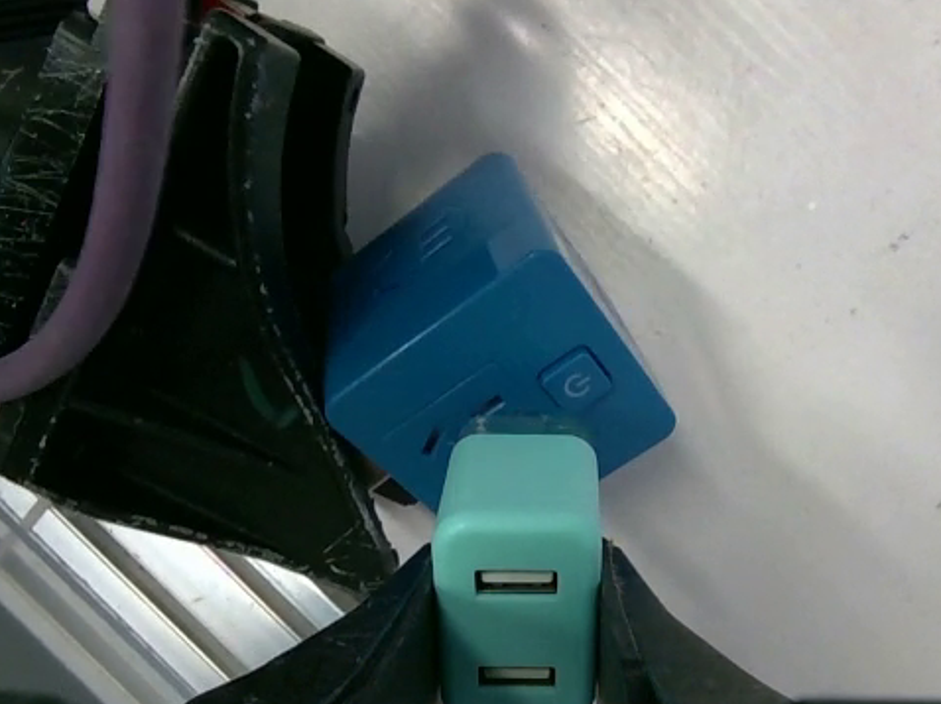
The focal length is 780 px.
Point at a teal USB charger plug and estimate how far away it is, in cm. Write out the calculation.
Location: (518, 537)
Endpoints: (434, 579), (599, 579)
Apparent span = 599 - 434 = 165 px
Actual span: about 2.5 cm
Depth = focal length * actual span / apparent span = 780 * 2.5 / 165 = 11.8 cm
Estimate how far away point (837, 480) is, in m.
0.222
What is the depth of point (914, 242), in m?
0.211
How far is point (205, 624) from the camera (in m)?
0.257
